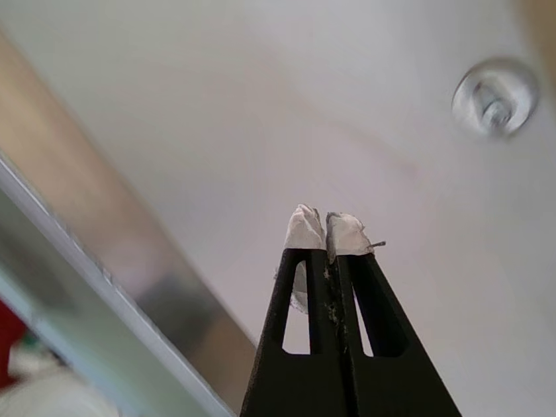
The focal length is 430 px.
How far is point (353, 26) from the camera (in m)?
0.320
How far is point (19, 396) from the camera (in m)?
0.601
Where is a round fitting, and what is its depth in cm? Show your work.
Location: (494, 99)
Opposite edges: (462, 78), (531, 115)
Apparent size = √((531 - 462)² + (115 - 78)²) = 78 px
True size ≈ 5.7 cm
Depth = focal length × true size / apparent size = 430 × 5.7 / 78 = 31.4 cm
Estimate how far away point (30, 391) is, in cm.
61.2
